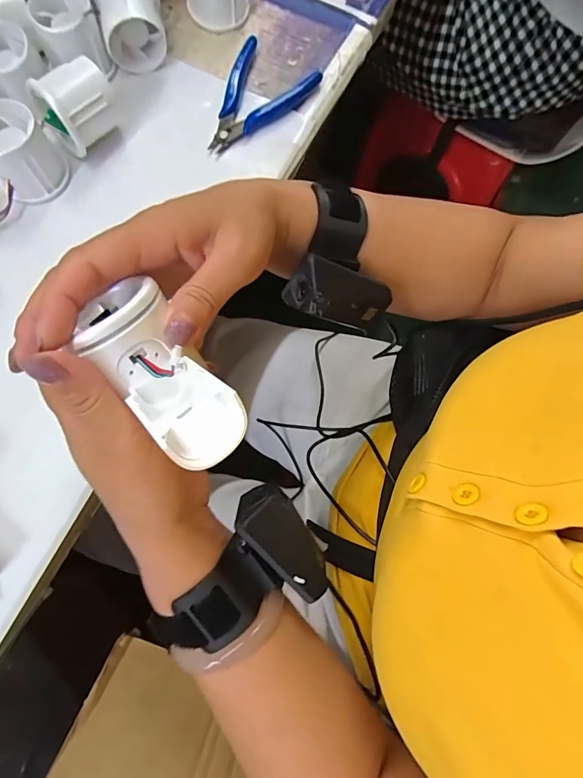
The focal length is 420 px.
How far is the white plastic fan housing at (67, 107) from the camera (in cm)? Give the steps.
Opposite edges: (46, 73), (85, 157)
Physical size across the view ≈ 7.7 cm
Size in pixels = √((85 − 46)² + (157 − 73)²) = 93 px
Distance from the camera = focal length × physical size ÷ size in pixels = 420 × 7.7 ÷ 93 = 34.8 cm
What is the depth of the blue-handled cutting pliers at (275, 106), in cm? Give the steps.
Opposite edges: (208, 149), (321, 71)
Physical size across the view ≈ 12.4 cm
Size in pixels = √((321 − 208)² + (149 − 71)²) = 137 px
Distance from the camera = focal length × physical size ÷ size in pixels = 420 × 12.4 ÷ 137 = 38.0 cm
